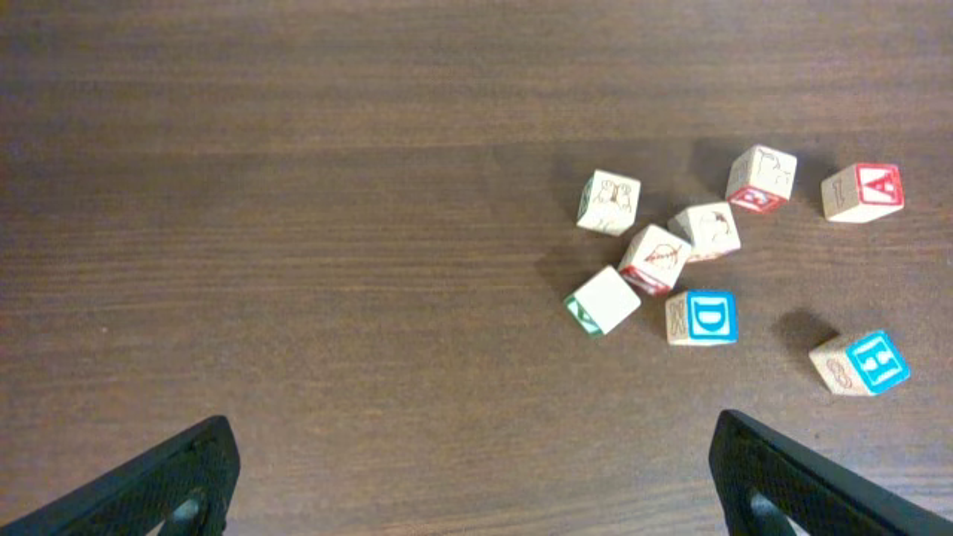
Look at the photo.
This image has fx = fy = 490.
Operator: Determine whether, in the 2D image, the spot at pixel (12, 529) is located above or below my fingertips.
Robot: below
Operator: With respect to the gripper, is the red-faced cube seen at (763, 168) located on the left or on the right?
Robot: right
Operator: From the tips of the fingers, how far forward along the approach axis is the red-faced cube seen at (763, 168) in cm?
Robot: approx. 24.3 centimetres
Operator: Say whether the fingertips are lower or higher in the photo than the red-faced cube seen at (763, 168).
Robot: lower
